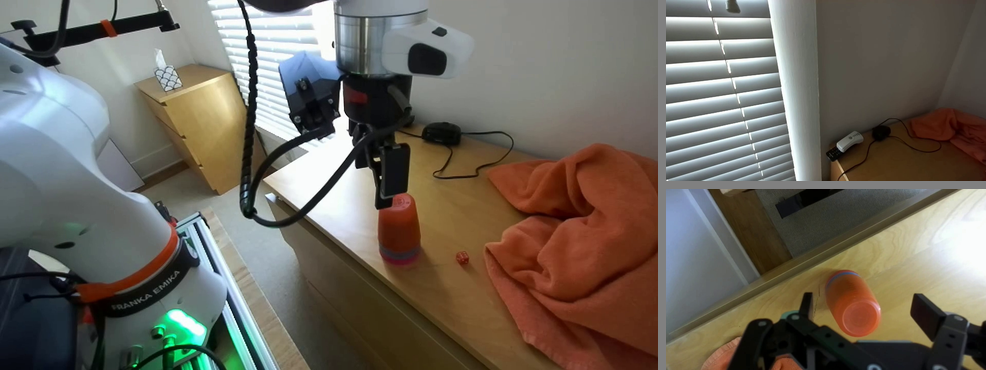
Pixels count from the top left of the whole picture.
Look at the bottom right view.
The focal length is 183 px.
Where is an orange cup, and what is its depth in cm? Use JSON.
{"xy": [853, 307], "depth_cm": 22.8}
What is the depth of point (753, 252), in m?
1.10
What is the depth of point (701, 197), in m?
0.93
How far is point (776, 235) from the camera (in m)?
1.07
